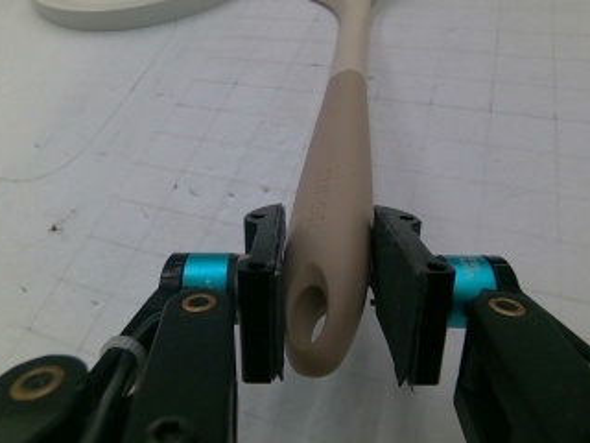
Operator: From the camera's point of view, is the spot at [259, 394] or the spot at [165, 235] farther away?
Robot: the spot at [165, 235]
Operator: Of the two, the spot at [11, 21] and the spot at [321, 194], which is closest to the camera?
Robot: the spot at [321, 194]
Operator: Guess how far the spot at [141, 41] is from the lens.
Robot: 24 cm
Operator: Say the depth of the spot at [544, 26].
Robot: 20 cm
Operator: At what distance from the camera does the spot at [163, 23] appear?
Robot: 25 cm
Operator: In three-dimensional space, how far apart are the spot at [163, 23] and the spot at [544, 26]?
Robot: 21 cm
